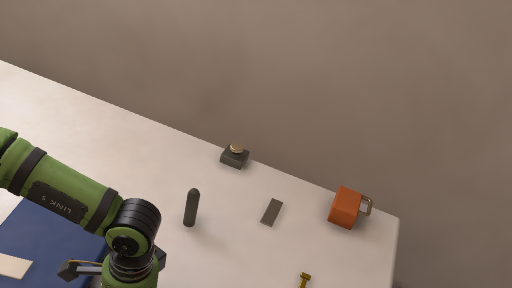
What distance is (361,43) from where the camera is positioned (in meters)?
1.391

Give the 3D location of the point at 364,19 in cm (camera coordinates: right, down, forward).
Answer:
(32.2, -37.0, 135.2)

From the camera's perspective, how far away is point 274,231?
101.6 cm

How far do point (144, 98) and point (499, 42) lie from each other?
1232 mm

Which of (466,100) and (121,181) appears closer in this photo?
(121,181)

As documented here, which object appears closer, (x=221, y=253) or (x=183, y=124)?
(x=221, y=253)

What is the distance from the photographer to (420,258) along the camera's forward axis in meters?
1.719

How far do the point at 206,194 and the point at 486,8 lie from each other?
2.945 feet

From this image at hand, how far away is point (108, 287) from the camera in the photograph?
2.149 ft

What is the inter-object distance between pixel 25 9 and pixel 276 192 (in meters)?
1.308

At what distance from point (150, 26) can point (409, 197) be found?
109.5 cm

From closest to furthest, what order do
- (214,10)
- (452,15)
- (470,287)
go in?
(452,15) → (214,10) → (470,287)

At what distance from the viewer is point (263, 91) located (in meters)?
1.589

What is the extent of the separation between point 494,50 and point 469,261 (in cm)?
79.1

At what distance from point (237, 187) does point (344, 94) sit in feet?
1.889

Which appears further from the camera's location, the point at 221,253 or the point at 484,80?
the point at 484,80

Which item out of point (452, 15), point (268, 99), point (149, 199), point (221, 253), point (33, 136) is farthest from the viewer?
point (268, 99)

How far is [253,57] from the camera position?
1.537m

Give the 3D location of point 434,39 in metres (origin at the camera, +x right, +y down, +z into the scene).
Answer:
(0.515, -0.301, 1.314)

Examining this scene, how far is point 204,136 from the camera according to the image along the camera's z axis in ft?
5.833

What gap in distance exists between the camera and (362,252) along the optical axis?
40.19 inches

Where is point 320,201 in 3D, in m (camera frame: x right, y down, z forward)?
(0.160, 0.143, 1.132)

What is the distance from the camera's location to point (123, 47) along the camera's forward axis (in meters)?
1.697
